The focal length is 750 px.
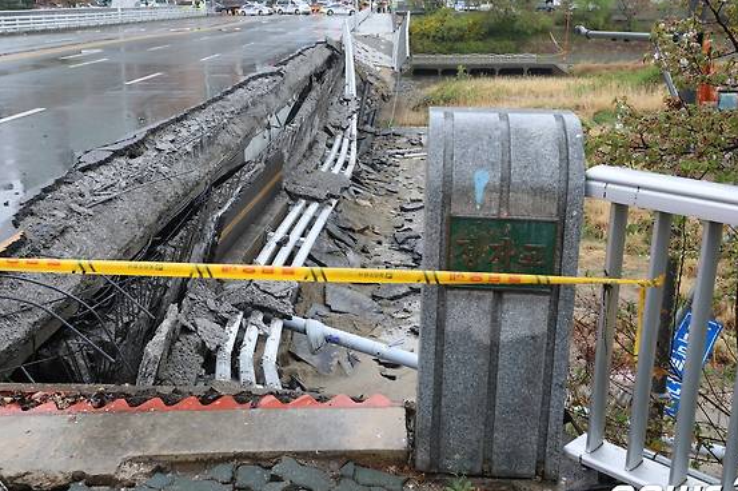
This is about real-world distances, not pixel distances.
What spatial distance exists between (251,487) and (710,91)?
13.1ft

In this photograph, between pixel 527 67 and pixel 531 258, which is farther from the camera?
pixel 527 67

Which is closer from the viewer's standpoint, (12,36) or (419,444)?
(419,444)

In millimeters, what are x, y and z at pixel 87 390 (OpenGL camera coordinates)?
(-1499, -771, -3939)

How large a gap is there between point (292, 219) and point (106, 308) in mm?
5272

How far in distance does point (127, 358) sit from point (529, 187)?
3746 millimetres

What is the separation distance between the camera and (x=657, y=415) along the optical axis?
527 centimetres

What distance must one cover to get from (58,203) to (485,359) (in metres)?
5.43

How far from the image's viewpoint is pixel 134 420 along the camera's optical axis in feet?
11.6

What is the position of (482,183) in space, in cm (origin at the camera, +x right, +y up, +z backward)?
(42, 23, -276)

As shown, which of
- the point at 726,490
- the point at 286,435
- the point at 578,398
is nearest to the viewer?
the point at 726,490

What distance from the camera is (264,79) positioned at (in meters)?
16.1

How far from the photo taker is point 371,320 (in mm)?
10154

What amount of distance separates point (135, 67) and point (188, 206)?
13980 mm

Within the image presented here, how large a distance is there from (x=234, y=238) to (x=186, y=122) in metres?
3.15

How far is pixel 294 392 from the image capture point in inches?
167

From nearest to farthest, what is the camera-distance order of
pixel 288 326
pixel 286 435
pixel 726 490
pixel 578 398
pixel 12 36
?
pixel 726 490 < pixel 286 435 < pixel 578 398 < pixel 288 326 < pixel 12 36

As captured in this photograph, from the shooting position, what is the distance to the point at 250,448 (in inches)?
130

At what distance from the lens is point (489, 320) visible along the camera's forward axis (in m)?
2.92

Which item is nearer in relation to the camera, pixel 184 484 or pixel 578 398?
pixel 184 484

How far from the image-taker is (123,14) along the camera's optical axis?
4914 cm

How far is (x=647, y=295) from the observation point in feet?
9.20

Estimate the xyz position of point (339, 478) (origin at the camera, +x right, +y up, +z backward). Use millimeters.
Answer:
(-126, -992, -3183)
